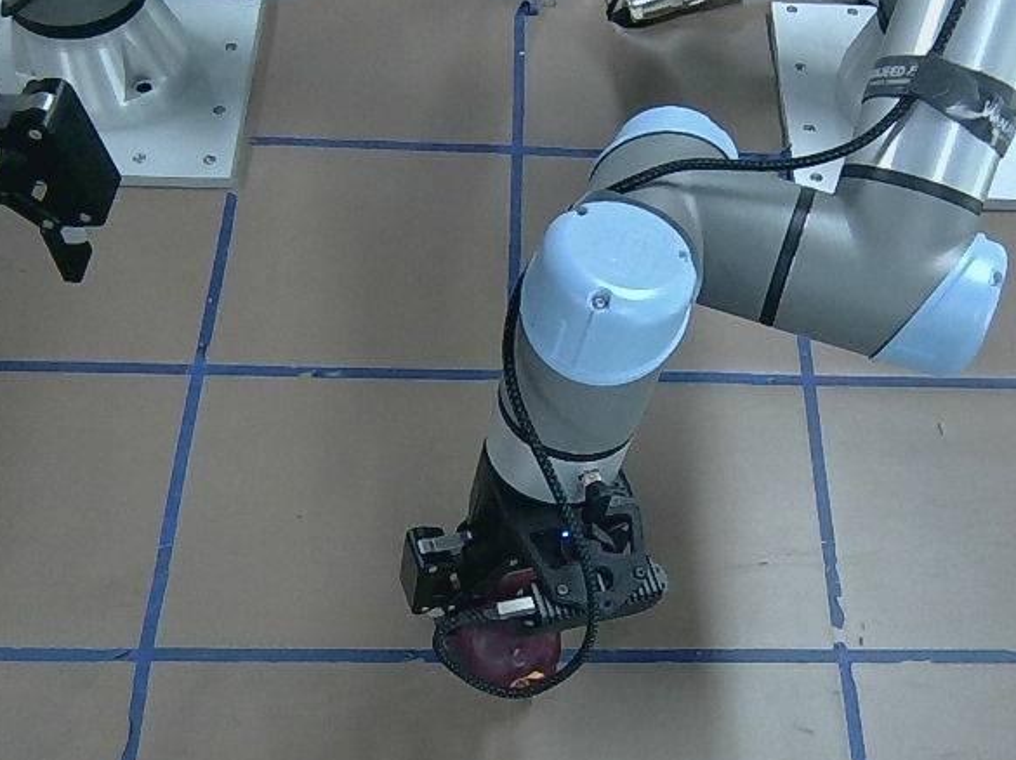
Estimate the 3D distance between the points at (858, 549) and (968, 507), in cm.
9.7
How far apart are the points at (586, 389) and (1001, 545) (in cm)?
47.4
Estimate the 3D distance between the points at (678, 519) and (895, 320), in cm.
33.2
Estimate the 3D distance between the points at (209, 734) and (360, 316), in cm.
35.9
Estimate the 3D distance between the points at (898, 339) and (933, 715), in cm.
34.0
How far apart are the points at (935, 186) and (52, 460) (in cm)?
67.0
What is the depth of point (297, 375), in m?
0.962
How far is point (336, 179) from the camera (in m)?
1.061
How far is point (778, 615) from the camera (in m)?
0.879
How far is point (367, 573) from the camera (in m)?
0.878
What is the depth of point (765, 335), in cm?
99.8
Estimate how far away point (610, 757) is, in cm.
82.3
